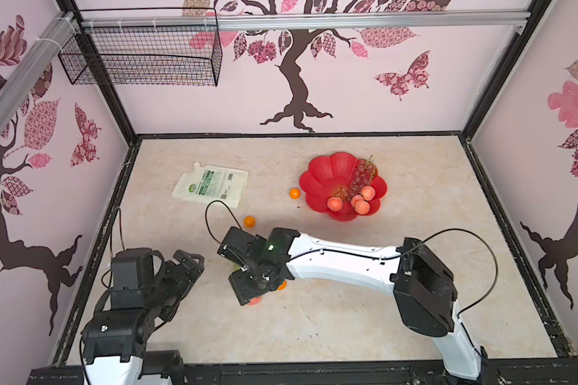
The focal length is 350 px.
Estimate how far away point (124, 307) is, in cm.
55.2
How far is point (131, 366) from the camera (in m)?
0.480
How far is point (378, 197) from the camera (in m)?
1.031
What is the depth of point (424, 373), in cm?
76.8
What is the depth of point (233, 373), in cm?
78.6
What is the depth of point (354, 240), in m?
0.981
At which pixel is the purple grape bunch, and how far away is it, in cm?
(365, 170), 105.8 cm
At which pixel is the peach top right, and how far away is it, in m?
(368, 192), 1.031 m
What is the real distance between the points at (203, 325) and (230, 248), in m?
0.305
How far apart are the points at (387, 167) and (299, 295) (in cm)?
50.8
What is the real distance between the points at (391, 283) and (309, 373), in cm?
42.3
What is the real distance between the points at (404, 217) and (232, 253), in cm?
58.0
